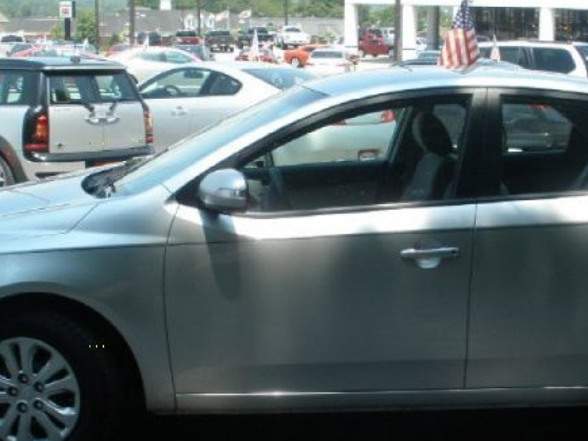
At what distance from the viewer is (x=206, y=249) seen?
5.13 metres

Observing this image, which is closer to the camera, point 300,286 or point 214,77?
point 300,286

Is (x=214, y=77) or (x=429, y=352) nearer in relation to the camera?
(x=429, y=352)

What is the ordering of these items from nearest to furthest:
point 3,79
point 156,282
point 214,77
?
point 156,282 < point 3,79 < point 214,77

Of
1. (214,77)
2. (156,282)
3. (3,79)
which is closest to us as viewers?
(156,282)

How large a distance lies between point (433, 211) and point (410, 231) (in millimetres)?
148

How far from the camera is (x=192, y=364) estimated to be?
16.9ft

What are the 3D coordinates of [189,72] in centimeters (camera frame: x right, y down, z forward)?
(-153, -218, 1832)

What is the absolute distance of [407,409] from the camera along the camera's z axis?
5262 mm

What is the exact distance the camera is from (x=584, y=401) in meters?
5.33

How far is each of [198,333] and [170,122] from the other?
40.6 ft

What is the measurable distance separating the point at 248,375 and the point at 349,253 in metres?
0.67

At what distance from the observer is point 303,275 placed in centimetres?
513

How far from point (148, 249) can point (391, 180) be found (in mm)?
1164

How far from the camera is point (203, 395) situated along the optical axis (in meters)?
5.19

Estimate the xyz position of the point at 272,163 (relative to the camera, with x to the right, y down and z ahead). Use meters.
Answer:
(-0.10, -0.25, 5.49)

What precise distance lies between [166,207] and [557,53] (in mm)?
20314

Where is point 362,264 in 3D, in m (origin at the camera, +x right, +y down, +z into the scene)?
(0.29, 0.18, 5.15)

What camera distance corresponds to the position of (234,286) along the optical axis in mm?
5123

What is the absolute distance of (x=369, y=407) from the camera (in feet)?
17.2

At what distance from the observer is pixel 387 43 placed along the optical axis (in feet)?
257

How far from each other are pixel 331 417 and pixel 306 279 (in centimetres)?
119

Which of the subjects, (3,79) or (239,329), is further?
(3,79)
